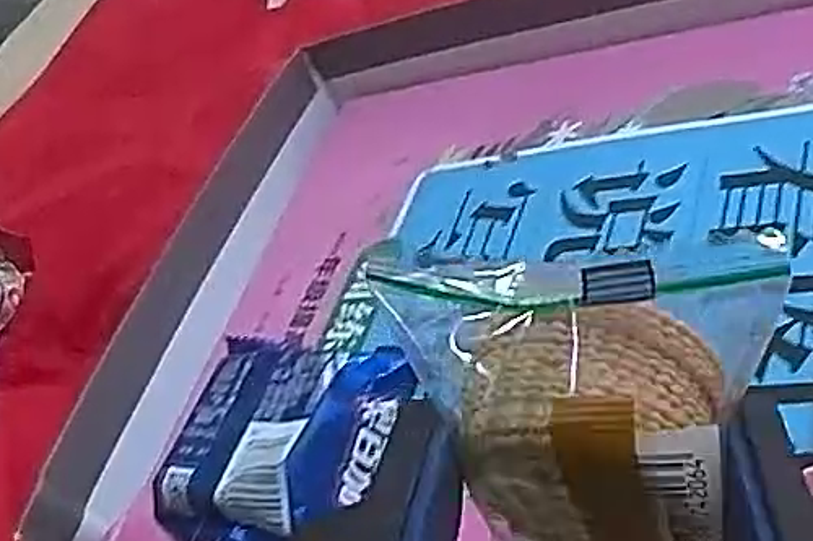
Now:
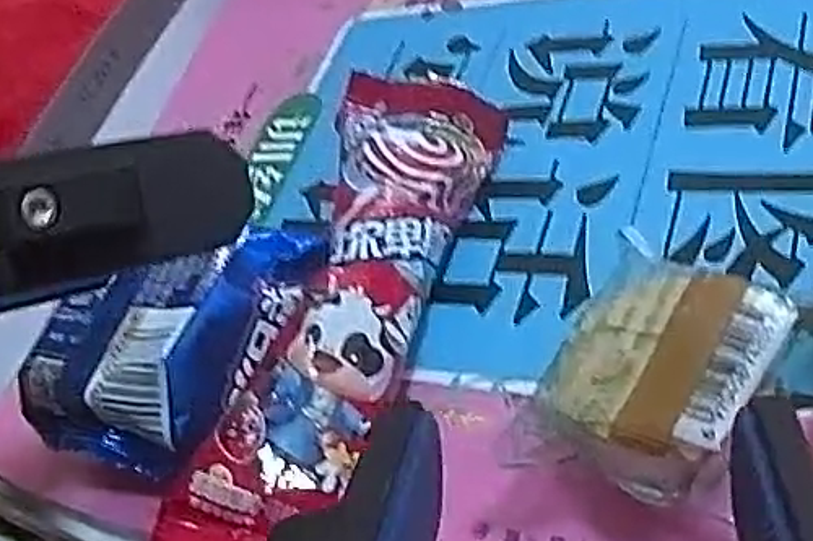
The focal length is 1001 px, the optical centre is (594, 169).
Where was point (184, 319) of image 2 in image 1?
[298, 429]
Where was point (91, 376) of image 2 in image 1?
[219, 480]
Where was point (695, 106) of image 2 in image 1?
[717, 227]
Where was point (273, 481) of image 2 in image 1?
out of view
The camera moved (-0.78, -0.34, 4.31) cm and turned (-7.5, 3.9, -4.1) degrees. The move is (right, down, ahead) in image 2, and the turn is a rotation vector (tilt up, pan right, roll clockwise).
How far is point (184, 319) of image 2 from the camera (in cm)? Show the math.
Same point in image 1: (298, 429)
Lens distortion: too large to triangulate
Estimated depth ≈ 20.1 cm
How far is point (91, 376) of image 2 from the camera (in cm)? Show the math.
Same point in image 1: (219, 480)
Lens distortion: too large to triangulate
Estimated depth ≈ 19.7 cm
